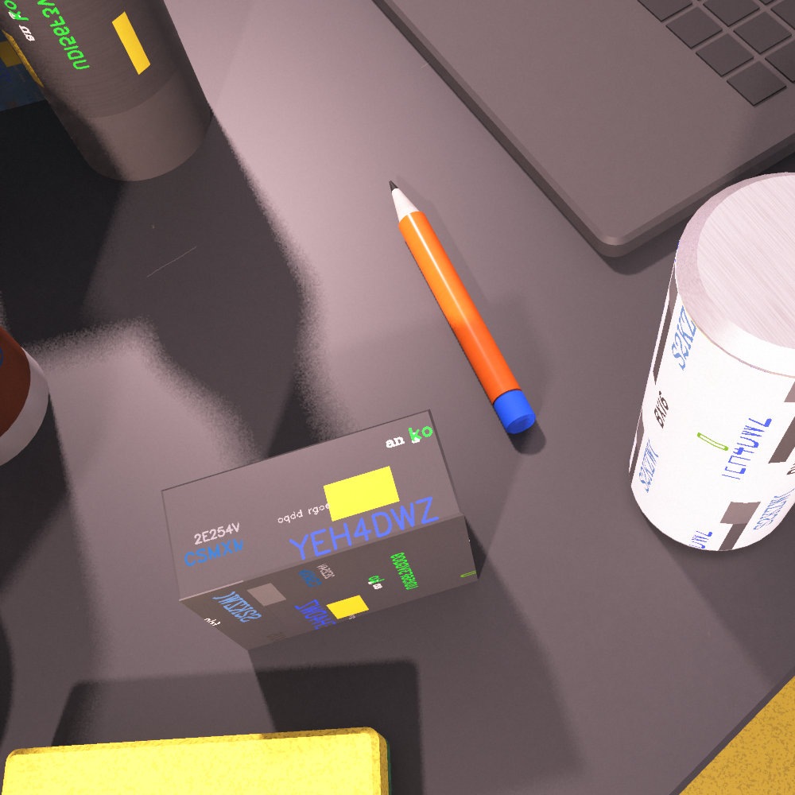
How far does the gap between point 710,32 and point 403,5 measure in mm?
131

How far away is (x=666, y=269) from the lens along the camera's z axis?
1.203ft

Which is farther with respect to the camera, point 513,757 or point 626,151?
point 626,151

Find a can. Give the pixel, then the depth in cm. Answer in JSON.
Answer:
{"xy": [724, 375], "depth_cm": 21.6}

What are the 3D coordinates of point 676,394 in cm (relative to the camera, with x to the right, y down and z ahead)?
(7.0, -0.1, 24.3)

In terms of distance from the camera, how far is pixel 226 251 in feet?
1.303

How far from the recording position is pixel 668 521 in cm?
30.8

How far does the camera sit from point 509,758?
0.300 m

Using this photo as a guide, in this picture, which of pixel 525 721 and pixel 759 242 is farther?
pixel 525 721

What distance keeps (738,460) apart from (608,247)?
5.44 inches

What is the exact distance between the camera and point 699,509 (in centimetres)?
28.6

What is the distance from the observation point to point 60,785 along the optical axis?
0.289 metres

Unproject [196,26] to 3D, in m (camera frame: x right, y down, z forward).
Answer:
(-0.094, -0.174, 0.455)

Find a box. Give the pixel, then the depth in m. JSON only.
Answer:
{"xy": [319, 533], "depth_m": 0.266}

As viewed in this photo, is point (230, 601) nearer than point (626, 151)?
Yes

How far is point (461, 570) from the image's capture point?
309 mm

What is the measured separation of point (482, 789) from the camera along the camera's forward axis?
297 millimetres

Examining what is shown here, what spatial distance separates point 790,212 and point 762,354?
3.5cm

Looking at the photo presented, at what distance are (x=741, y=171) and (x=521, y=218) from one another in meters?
0.084
